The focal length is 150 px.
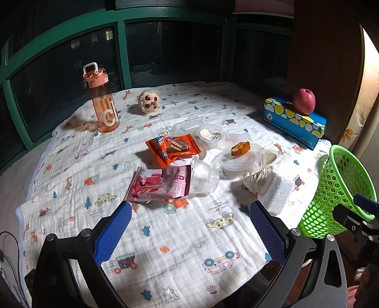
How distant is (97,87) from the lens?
1.062 feet

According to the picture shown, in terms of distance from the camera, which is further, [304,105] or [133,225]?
[304,105]

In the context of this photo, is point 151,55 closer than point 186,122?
No

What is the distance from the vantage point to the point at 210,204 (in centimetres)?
25.0

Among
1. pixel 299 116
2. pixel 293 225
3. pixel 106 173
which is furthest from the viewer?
pixel 299 116

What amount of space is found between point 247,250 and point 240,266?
0.091 feet

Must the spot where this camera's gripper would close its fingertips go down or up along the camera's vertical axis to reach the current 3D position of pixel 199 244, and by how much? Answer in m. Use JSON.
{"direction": "down", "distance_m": 0.092}

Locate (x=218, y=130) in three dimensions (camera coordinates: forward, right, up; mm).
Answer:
(365, 76, 80)

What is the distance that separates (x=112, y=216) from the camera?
8.5 centimetres

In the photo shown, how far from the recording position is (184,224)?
22.2 cm

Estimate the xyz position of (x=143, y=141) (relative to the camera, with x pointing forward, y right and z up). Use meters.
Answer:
(0.381, -0.124, 0.053)

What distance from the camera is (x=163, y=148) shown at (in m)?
0.299

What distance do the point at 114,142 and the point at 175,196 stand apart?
281 mm

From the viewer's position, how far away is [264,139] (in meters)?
0.389

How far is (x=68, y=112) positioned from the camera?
48.8cm

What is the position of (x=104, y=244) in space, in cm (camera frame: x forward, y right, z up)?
(6.3, -4.9, -4.8)

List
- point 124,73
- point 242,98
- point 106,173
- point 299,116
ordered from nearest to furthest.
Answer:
point 106,173 → point 299,116 → point 124,73 → point 242,98

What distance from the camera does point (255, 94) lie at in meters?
0.688

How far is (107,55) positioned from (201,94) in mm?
490

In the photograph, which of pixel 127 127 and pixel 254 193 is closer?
pixel 254 193

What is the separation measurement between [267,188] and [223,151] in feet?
0.531

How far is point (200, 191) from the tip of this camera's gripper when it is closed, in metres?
0.119

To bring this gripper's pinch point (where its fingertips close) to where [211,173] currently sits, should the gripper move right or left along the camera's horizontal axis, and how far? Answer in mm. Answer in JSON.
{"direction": "right", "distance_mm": 37}

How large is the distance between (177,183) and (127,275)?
17.1cm

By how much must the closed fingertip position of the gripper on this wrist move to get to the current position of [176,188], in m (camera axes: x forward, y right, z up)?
(0.090, -0.019, -0.007)

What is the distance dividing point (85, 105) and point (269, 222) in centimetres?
73.6

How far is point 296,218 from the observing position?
20.4cm
